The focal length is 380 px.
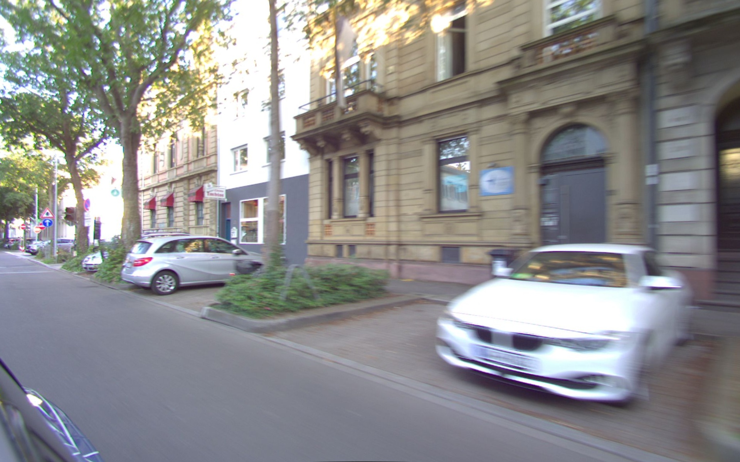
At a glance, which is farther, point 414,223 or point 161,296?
point 414,223

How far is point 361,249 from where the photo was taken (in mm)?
13224

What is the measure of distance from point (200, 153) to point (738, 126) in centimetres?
2339

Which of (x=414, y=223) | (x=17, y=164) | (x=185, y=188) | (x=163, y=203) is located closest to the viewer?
(x=414, y=223)

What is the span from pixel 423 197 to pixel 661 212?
5871 millimetres

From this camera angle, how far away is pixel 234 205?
20.2m

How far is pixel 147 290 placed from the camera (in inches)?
441

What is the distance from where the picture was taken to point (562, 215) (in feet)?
30.3

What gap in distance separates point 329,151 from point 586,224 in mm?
8948

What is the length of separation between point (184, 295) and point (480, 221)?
813 centimetres

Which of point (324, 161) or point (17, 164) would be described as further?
point (17, 164)

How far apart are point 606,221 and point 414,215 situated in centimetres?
517

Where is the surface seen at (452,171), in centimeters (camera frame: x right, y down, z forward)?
(272, -176, 1183)

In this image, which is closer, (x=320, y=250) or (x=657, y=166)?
(x=657, y=166)

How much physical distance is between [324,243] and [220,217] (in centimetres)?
942

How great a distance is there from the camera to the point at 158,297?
9.95 meters

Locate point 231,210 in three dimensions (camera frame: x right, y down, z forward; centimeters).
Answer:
(-766, -110, 2213)

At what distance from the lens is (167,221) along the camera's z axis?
26.9 meters

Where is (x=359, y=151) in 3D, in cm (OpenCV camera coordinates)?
(-18, -271, 1360)

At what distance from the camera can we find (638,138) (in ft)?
26.1

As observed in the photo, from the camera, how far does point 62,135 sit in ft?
60.8

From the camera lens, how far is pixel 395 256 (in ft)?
40.4

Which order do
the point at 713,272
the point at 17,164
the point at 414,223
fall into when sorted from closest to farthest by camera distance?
1. the point at 713,272
2. the point at 414,223
3. the point at 17,164
